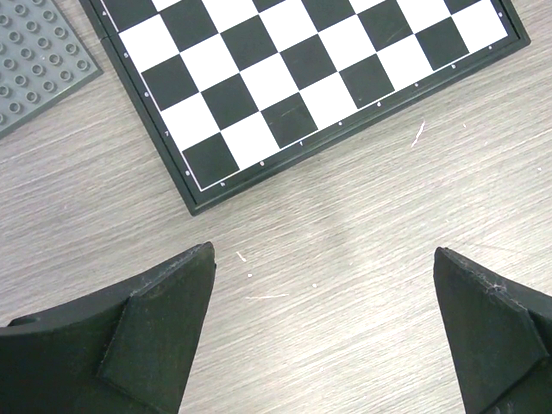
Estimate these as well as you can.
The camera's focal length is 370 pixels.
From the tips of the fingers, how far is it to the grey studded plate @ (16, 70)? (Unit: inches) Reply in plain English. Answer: The gap is 12.8 in.
